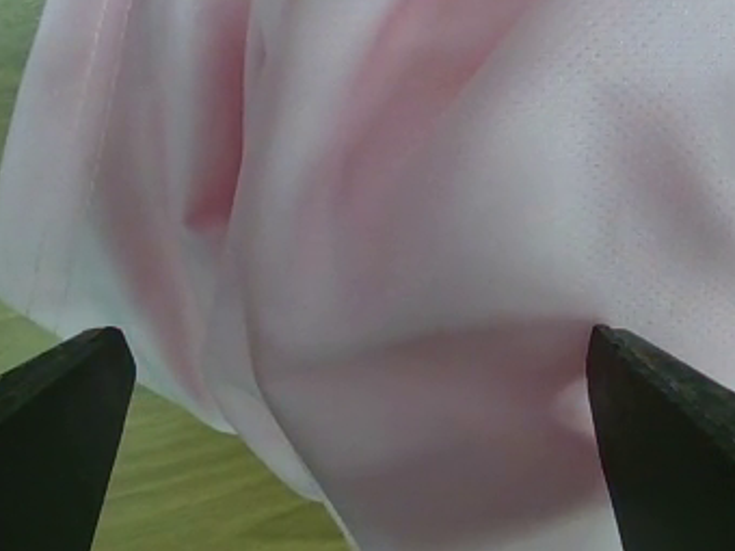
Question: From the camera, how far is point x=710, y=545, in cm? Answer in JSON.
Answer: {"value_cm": 9.5}

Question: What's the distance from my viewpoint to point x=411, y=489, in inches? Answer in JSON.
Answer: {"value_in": 6.0}

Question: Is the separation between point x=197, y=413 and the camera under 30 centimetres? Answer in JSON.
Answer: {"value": true}

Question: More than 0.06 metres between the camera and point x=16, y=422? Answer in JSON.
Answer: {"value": true}

